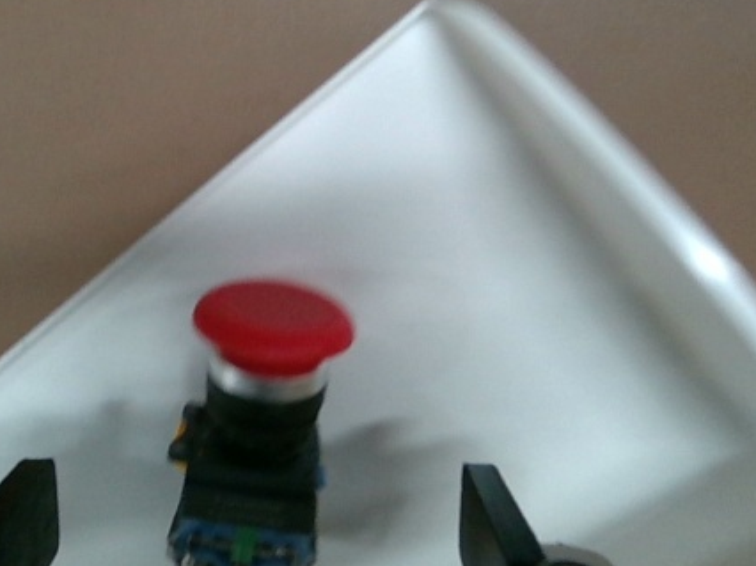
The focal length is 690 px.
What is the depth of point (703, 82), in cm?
31.2
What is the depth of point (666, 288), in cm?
23.8
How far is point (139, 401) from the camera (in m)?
0.225
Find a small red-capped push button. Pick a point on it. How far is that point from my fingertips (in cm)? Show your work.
Where the fingertips would meet: pixel (266, 481), depth: about 16.4 cm
Small red-capped push button: pixel (277, 330), depth: about 18.2 cm
Ahead = object depth - fingertip depth = 18.2 - 16.4 = 1.8 cm
Right of the fingertips: about 0.2 cm
Down from the fingertips: about -3.4 cm
Total distance = sqrt(ahead^2 + right^2 + down^2) = sqrt(1.8^2 + 0.2^2 + (-3.4)^2) = 3.9 cm
